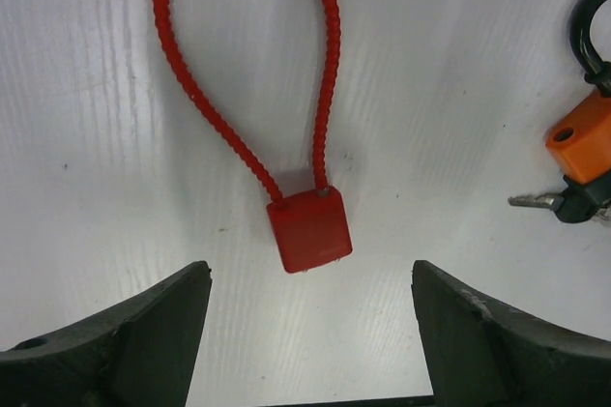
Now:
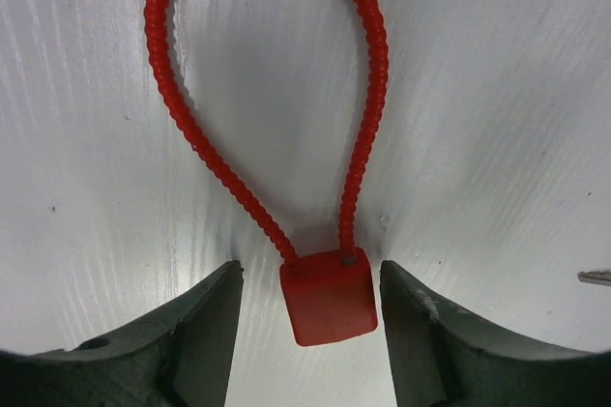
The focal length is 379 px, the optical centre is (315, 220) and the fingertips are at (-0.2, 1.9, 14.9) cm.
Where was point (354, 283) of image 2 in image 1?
[331, 213]
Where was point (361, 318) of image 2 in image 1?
[339, 243]
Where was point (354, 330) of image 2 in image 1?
[334, 253]
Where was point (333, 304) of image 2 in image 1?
[314, 230]
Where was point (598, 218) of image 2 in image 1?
[514, 146]
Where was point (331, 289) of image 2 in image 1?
[312, 216]
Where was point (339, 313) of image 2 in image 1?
[321, 239]
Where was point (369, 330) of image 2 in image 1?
[346, 253]
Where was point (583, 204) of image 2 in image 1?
[501, 135]
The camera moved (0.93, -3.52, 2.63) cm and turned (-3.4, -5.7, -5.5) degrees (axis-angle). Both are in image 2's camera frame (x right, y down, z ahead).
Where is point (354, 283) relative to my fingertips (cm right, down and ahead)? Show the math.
In image 1: (331, 213)
Lens distortion: small
Corrected for the turn = (331, 213) rotated by (3.4, 5.7, 5.5) degrees = (371, 194)
Parallax in y = 194 − 283 = -89 px
Pixels from centre = 194 − 220 = -26 px
Depth = (focal length × move down − pixels from centre × move ahead) / parallax = (379 × (-3.52) − (-26) × 2.63) / (-89) = (-1334.08 − (-68.38)) / (-89) = -1265.7 / (-89) = 14.2 cm
Right of the camera = (x − centre x) × depth / focal length = (354 − 315) × 14.2 / 379 = 1.5 cm
Down from the camera = (y − centre y) × depth / focal length = (283 − 220) × 14.2 / 379 = 2.4 cm
Offset = (right, down, depth) − fingertips = (1.5, 2.4, 14.2) − (-0.2, 1.9, 14.9) = (1.7, 0.5, -0.7) cm
Would the fingertips close on that exact spot? yes
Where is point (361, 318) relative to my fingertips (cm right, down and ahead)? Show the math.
In image 1: (339, 243)
Lens distortion: small
Corrected for the turn = (339, 243) rotated by (3.4, 5.7, 5.5) degrees = (376, 225)
Parallax in y = 225 − 318 = -93 px
Pixels from centre = 225 − 220 = 5 px
Depth = (focal length × move down − pixels from centre × move ahead) / parallax = (379 × (-3.52) − 5 × 2.63) / (-93) = (-1334.08 − 13.15) / (-93) = -1347.23 / (-93) = 14.5 cm
Right of the camera = (x − centre x) × depth / focal length = (361 − 315) × 14.5 / 379 = 1.8 cm
Down from the camera = (y − centre y) × depth / focal length = (318 − 220) × 14.5 / 379 = 3.7 cm
Offset = (right, down, depth) − fingertips = (1.8, 3.7, 14.5) − (-0.2, 1.9, 14.9) = (2.0, 1.8, -0.4) cm
Would the fingertips close on that exact spot? yes
